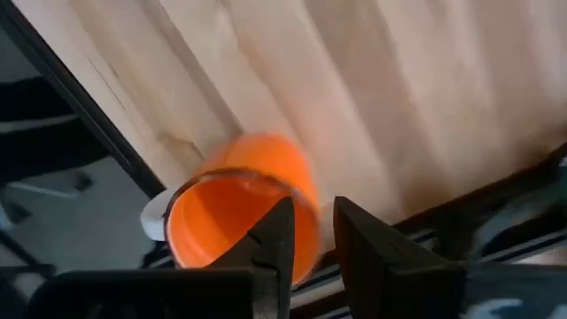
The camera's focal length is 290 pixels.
Input: Is the point at (x=449, y=15) nearer to the point the photo was taken from than the point at (x=443, y=186)?
[A] No [B] Yes
Output: B
Input: How far apart, point to point, are the point at (x=449, y=15) and the point at (x=376, y=260)?
[A] 10 centimeters [B] 4 centimeters [C] 45 centimeters [D] 21 centimeters
Output: D
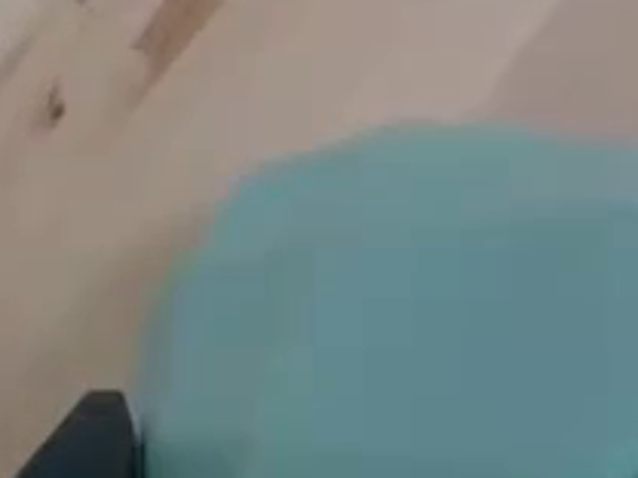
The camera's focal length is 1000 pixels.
Input: How far apart, point to point, are the point at (x=16, y=4) and the point at (x=225, y=7)?
[A] 3 centimeters [B] 2 centimeters
Output: A
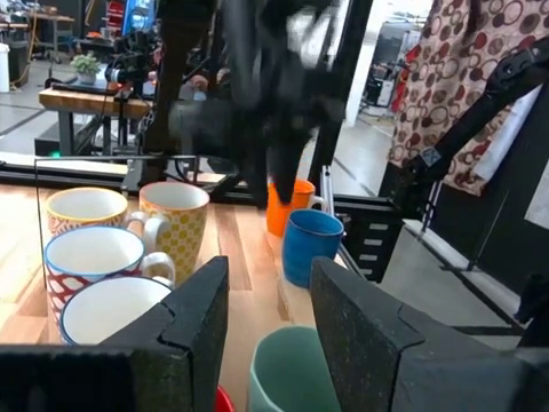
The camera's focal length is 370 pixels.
Input: How far apart, point to point, are the point at (x=187, y=235) and the point at (x=257, y=48)?
[A] 12 centimeters [B] 86 centimeters [C] 44 centimeters [D] 23 centimeters
Output: D
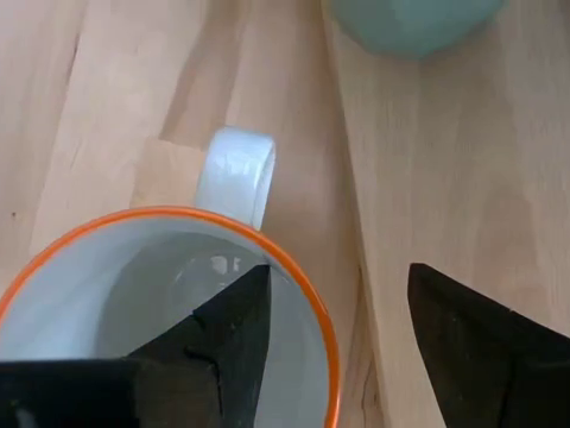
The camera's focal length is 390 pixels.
Input: How far apart, point to point, are the point at (x=523, y=321) and the point at (x=284, y=132)?
[A] 7 centimeters [B] 15 centimeters [C] 10 centimeters [D] 23 centimeters
Output: B
